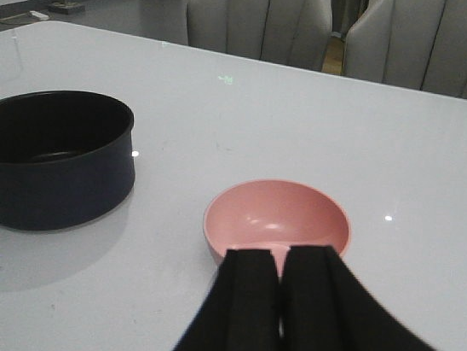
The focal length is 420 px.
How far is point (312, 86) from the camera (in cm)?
83.8
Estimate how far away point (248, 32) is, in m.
1.391
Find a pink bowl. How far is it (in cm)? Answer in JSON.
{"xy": [266, 214], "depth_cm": 45.2}
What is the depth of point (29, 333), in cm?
33.6
